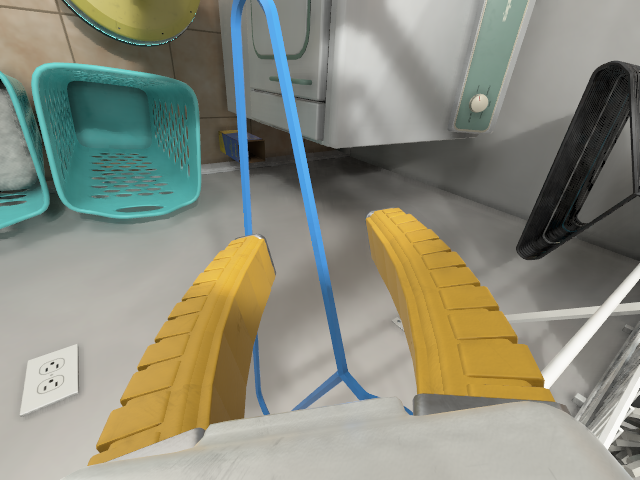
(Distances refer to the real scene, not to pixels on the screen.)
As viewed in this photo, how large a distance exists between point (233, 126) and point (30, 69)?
30.12 inches

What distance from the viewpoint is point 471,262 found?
2.907 feet

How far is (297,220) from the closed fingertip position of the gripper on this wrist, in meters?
0.907

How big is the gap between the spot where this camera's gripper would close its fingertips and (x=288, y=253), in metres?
0.711

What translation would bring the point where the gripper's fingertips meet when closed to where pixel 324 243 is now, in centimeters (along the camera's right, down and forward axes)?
(1.5, 0.7, 76.7)

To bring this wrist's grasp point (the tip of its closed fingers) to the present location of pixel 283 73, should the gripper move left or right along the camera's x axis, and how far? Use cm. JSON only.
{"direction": "left", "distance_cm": 1.9}

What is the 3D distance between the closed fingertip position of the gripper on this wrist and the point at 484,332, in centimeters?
10.8

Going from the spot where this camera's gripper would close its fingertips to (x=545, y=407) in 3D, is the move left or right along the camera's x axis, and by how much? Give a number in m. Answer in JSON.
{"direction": "right", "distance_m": 0.033}

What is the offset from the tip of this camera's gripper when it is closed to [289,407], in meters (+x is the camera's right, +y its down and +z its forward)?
(-0.048, 0.262, 0.306)

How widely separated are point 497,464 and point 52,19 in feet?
5.289

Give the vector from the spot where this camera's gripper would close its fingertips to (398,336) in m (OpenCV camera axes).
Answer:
(0.163, 0.195, 0.449)

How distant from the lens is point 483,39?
935 mm

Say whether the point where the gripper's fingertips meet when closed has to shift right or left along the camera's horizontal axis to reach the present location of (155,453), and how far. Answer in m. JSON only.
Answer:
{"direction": "left", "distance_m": 0.031}

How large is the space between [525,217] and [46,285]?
1544mm

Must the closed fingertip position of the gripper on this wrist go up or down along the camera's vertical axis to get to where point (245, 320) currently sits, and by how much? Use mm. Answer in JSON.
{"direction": "down", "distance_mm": 28}

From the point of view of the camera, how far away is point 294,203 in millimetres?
1204

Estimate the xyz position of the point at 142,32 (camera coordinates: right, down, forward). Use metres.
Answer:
(-0.595, -0.696, 1.002)

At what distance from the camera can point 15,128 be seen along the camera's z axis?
820 millimetres

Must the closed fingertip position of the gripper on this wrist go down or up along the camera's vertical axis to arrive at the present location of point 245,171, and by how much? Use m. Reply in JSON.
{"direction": "up", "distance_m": 0.059}

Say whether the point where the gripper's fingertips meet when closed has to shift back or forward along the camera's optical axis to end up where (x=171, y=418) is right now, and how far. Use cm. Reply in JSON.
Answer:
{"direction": "back", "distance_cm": 10.2}
